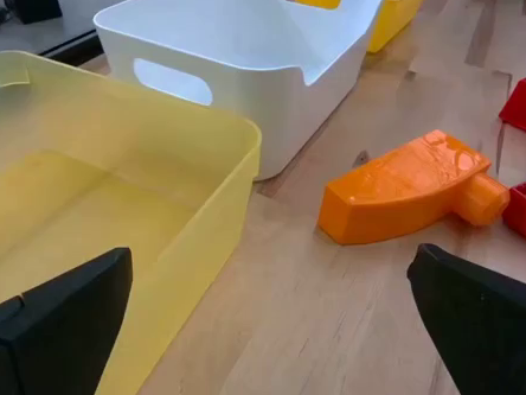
The span of the orange block @ (427, 180) from edge to edge is two inches.
